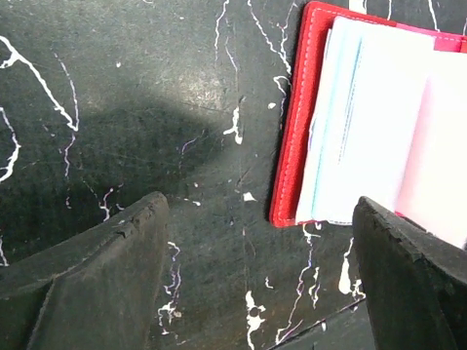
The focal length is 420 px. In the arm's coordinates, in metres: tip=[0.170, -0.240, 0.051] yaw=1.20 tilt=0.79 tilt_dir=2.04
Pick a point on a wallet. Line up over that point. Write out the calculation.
Wallet: at (426, 110)
Going straight down, the gripper lands at: (210, 173)
Offset right in the picture ≈ 0.110 m
Offset up in the picture ≈ 0.018 m
Picture right, in the arm's axes = (cos(yaw), sin(yaw)) = (cos(1.20), sin(1.20)) = (0.362, 0.932)
Picture up, in the arm's axes = (-sin(yaw), cos(yaw)) = (-0.932, 0.362)
Move = offset right × picture right + offset up × picture up = 0.110 × (0.362, 0.932) + 0.018 × (-0.932, 0.362) = (0.023, 0.109) m
New position = tip + move = (0.170, -0.240) + (0.023, 0.109) = (0.193, -0.131) m
Length of the move = √(0.023² + 0.109²) = 0.111 m
Lined up before the move (within 0.02 m)? 0.111 ≥ 0.02, so no
